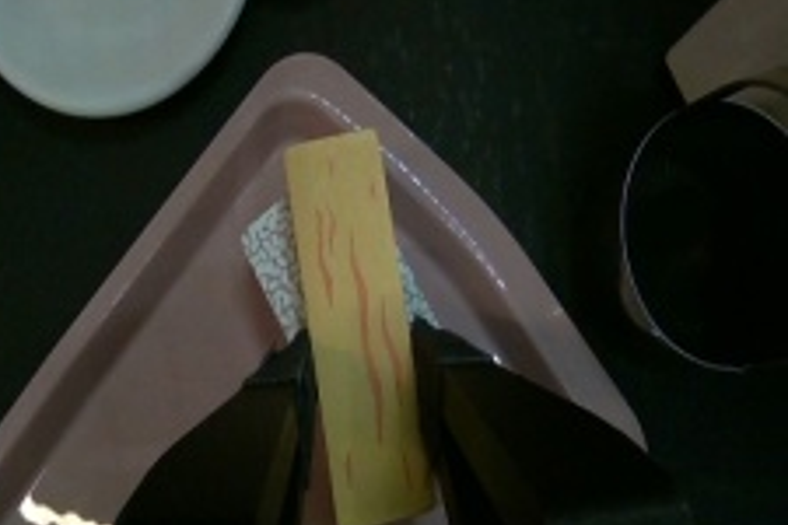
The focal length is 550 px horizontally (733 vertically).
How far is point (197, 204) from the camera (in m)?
0.167
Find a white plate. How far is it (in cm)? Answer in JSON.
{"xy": [89, 5], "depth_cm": 18.0}
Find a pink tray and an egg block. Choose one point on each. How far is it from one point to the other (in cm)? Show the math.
Pink tray: at (103, 372), depth ≈ 16.9 cm
Egg block: at (351, 302), depth ≈ 13.8 cm
Difference in the image plane ≈ 7.8 cm
Depth difference = 16.9 - 13.8 = 3.1 cm
Total distance = √(difference in the image plane² + depth difference²) = √(7.8² + 3.1²) = 8.4 cm
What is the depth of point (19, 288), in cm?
17.6
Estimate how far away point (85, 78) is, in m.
0.175
